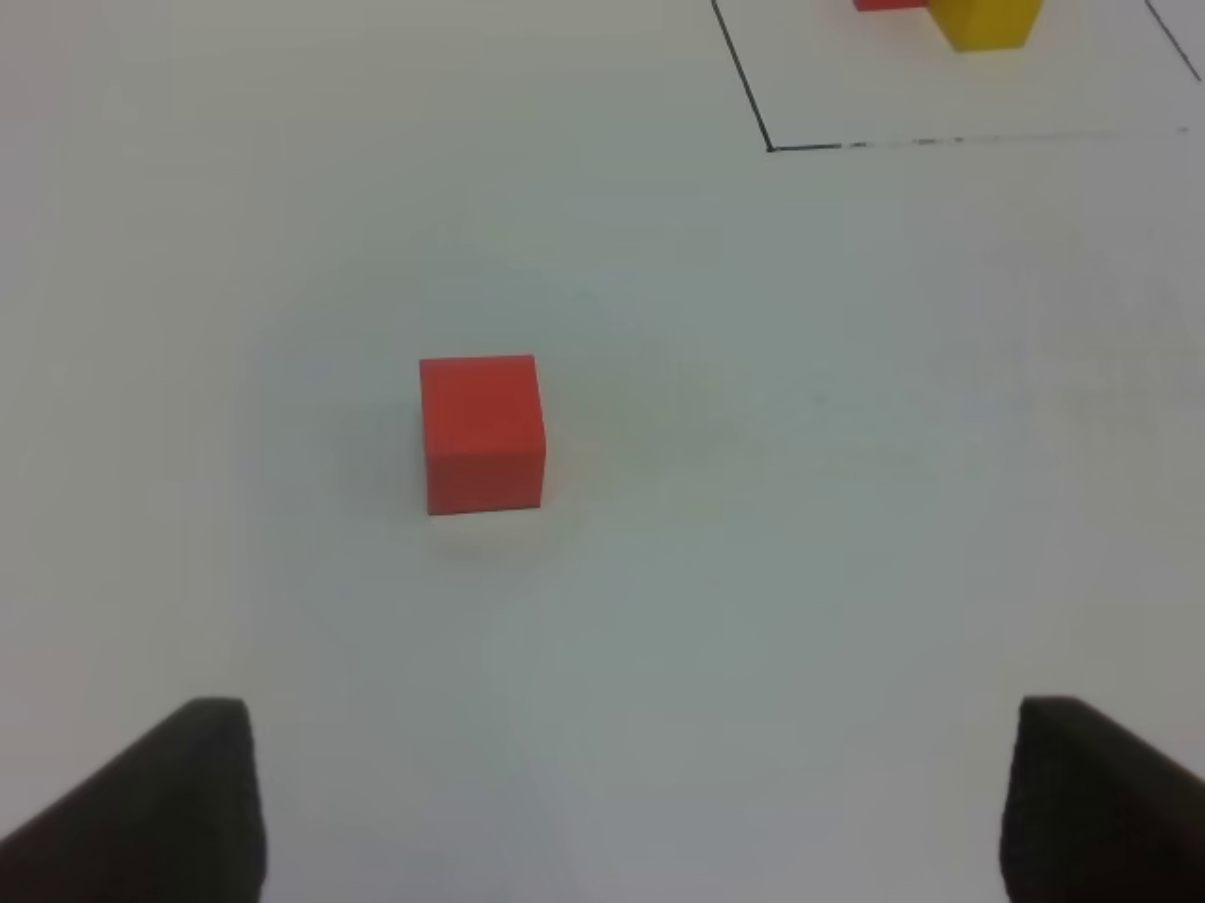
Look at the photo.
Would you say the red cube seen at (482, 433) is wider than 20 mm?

yes

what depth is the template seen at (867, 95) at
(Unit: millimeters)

535 mm

